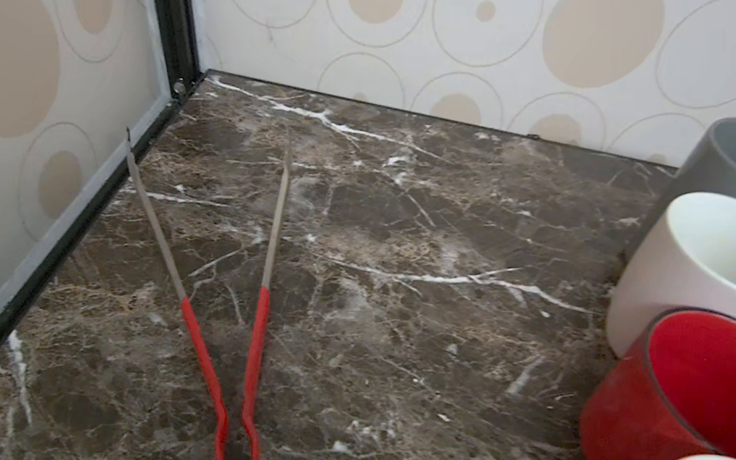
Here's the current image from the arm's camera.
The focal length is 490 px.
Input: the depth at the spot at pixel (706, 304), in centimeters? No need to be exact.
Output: Its depth is about 28 cm.
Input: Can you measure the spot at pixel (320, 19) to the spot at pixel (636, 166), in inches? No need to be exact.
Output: Straight line: 14 in.
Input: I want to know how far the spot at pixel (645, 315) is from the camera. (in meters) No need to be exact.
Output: Somewhere near 0.32 m.
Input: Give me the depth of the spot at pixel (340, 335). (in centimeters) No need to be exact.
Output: Maybe 34 cm.
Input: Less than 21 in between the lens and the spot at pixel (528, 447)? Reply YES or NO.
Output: YES
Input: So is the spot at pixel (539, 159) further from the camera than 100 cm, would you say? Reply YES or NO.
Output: NO
